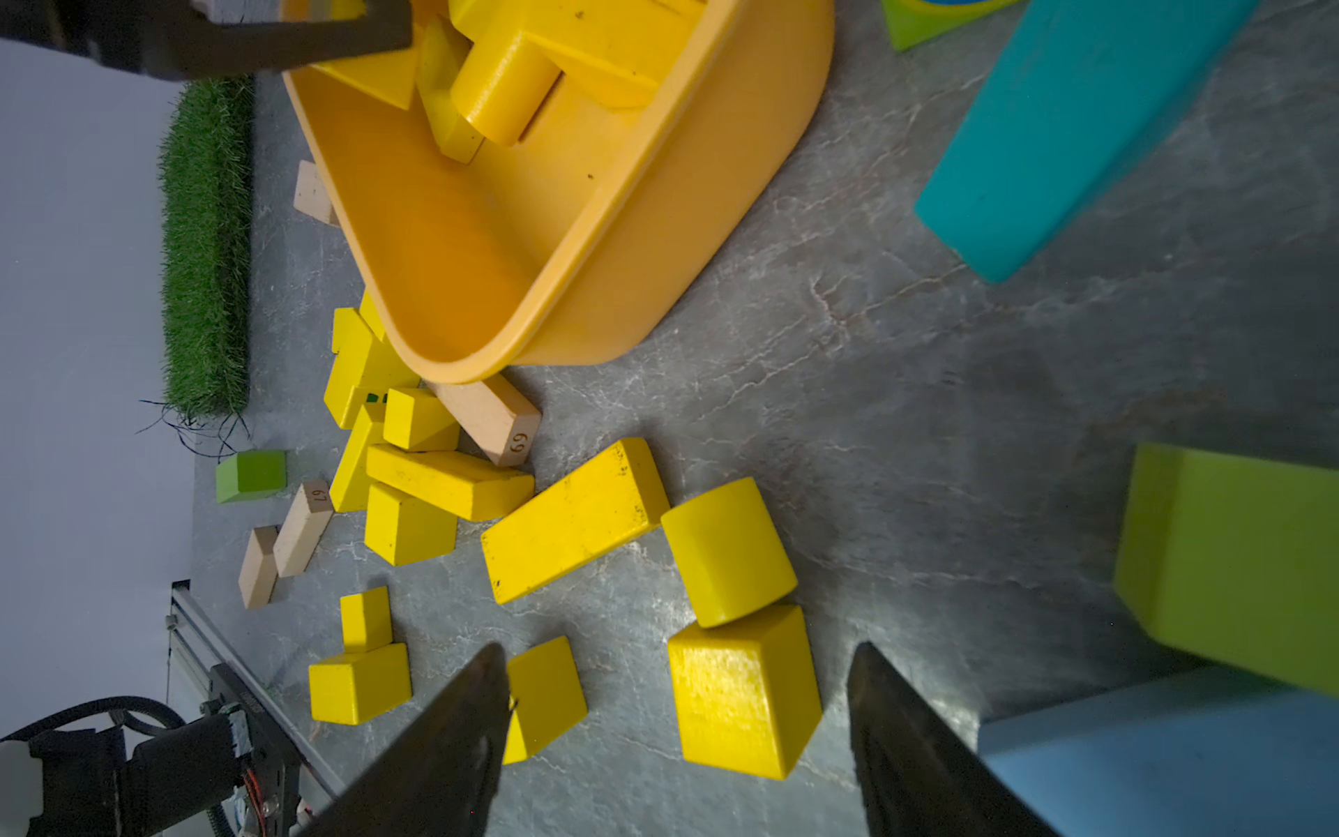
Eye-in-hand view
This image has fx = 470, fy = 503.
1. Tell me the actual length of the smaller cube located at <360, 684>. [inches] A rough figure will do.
Around 2 inches.
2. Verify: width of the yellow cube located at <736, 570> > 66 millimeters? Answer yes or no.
No.
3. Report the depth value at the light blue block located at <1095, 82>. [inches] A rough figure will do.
Around 3 inches.
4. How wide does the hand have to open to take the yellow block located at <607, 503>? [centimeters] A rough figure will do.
Around 3 centimeters.
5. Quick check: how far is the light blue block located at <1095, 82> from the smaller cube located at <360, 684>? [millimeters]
Around 342 millimeters.
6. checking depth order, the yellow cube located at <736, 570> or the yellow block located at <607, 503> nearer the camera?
The yellow cube.
